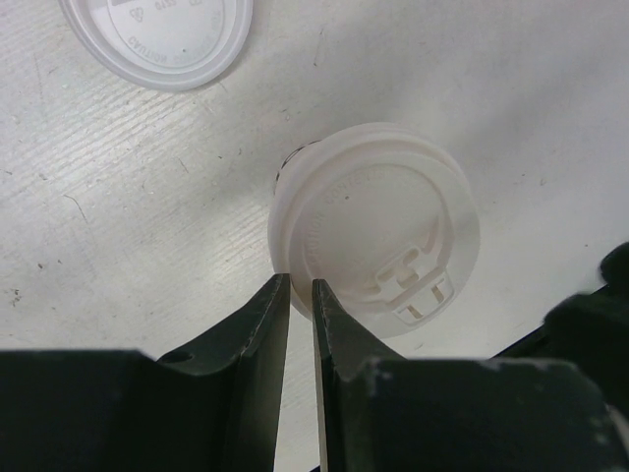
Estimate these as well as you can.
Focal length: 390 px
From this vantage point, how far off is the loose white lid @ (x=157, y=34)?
20.6 centimetres.
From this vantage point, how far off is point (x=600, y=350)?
7.9 centimetres.
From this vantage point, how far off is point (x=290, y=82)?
23.7 centimetres.
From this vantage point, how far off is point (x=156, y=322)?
26.8 centimetres.
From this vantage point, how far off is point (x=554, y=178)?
30.0 centimetres.
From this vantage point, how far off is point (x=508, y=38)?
25.6 centimetres.
